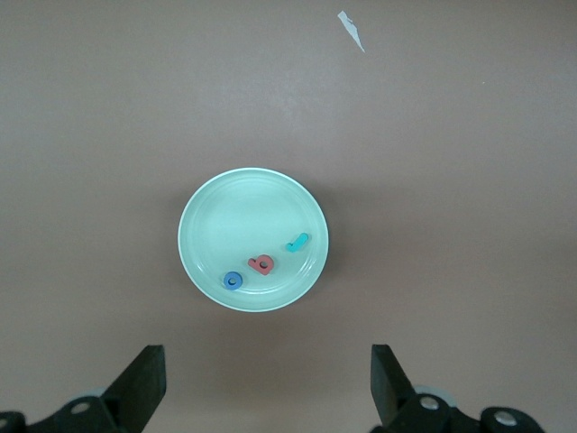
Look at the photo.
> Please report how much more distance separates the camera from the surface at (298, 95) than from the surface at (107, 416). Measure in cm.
34.4 centimetres.
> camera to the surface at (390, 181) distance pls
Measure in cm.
47.1 centimetres.
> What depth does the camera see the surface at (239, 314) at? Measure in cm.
51.2 centimetres.
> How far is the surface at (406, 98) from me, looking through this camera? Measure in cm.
44.7 centimetres.
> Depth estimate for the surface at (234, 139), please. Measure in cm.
45.5 centimetres.
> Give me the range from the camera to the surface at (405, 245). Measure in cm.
49.2 centimetres.
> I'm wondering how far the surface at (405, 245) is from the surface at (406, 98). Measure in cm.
19.8 centimetres.
